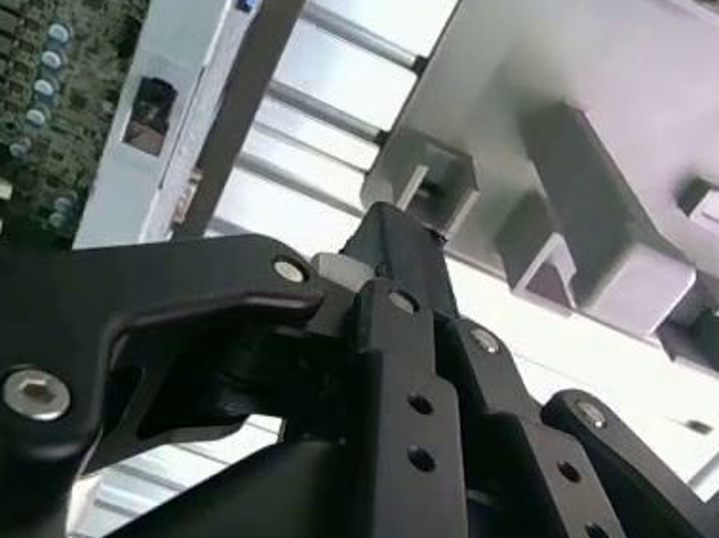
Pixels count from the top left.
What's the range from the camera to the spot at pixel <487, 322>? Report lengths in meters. Its depth is about 0.419 metres.
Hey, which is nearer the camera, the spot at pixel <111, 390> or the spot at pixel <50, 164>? The spot at pixel <111, 390>, I think.
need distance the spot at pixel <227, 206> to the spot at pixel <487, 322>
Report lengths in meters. 0.155 metres or so.
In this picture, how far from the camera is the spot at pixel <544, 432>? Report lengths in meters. Maybe 0.101 metres.
